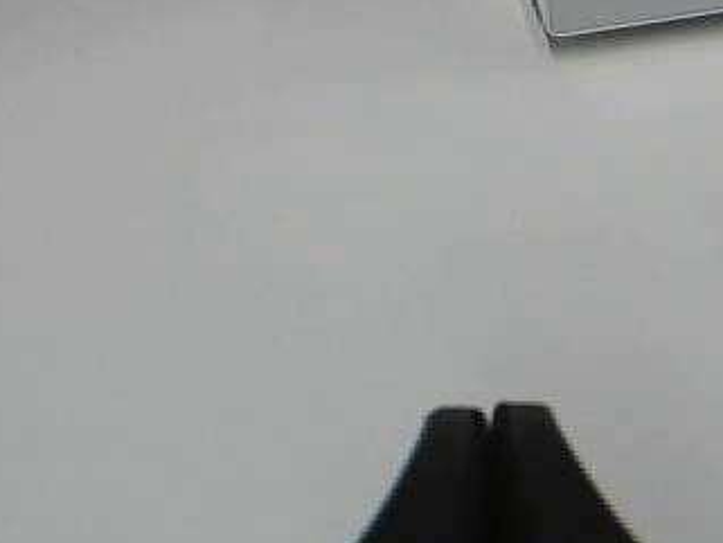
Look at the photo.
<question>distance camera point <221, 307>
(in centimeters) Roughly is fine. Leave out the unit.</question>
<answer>47</answer>
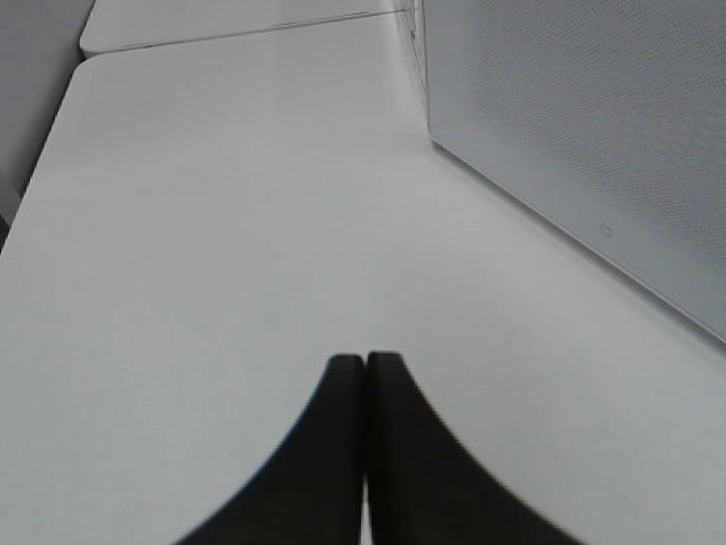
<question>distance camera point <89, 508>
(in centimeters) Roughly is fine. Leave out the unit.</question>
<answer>38</answer>
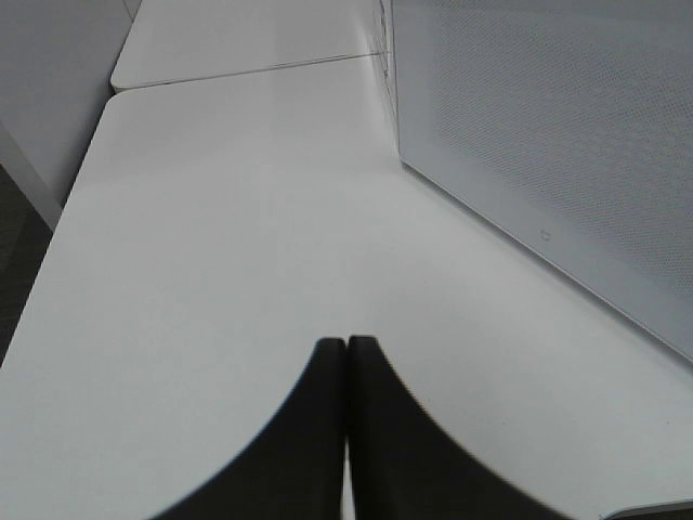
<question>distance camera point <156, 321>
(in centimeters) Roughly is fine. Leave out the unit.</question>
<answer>46</answer>
